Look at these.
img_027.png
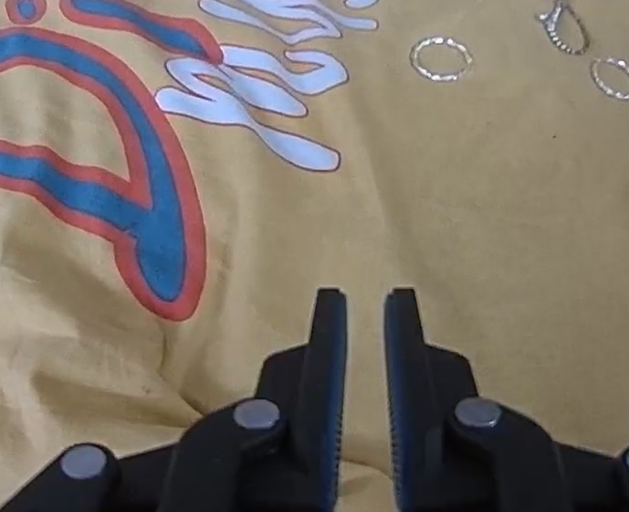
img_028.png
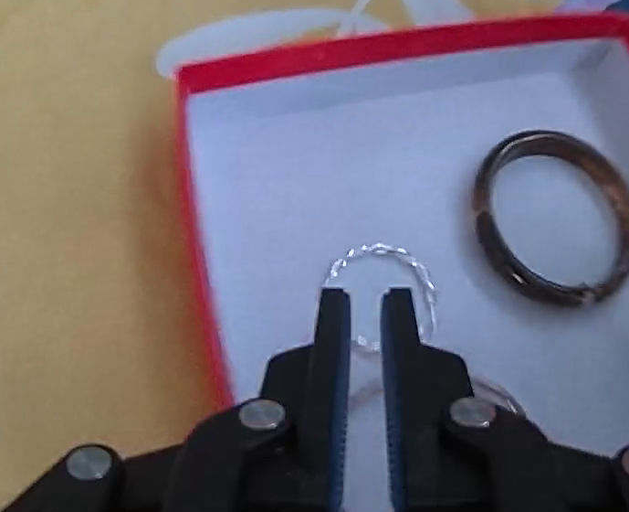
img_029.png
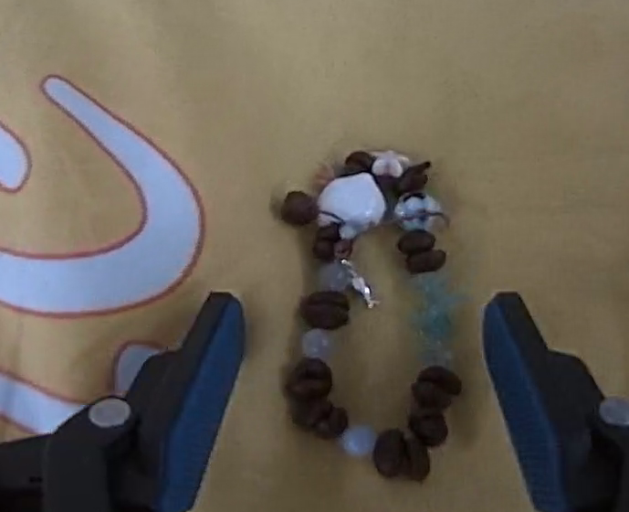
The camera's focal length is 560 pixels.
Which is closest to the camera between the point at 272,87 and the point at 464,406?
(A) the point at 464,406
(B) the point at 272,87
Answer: A
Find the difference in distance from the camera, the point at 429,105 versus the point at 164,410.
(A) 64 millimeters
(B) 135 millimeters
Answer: A
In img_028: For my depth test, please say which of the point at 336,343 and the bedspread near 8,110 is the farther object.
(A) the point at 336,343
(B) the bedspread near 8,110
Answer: B
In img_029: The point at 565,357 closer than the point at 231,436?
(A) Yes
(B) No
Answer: A
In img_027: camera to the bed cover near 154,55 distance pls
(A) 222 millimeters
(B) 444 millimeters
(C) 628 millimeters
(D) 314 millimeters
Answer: D
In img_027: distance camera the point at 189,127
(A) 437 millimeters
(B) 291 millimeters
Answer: B
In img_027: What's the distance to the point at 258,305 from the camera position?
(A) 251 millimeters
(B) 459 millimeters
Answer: A
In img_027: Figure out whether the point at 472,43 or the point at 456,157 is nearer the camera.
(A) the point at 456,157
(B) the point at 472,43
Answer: A
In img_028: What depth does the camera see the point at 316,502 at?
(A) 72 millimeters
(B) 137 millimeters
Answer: A
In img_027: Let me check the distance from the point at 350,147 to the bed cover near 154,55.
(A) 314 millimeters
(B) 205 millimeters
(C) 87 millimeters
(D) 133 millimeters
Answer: D
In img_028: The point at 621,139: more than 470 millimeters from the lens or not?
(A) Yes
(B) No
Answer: B
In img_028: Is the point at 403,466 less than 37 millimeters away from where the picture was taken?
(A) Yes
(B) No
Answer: B
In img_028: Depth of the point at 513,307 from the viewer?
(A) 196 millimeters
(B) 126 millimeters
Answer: A
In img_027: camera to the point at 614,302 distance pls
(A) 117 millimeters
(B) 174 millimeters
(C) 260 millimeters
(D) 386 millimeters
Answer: C
